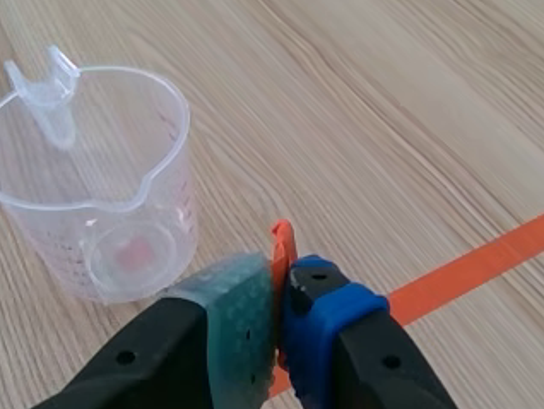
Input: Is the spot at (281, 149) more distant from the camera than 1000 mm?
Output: No.
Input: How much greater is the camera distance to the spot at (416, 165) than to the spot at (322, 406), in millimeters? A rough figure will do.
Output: The spot at (416, 165) is more remote from the camera than the spot at (322, 406) by 305 mm.
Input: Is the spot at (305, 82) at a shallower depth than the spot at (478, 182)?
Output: No.
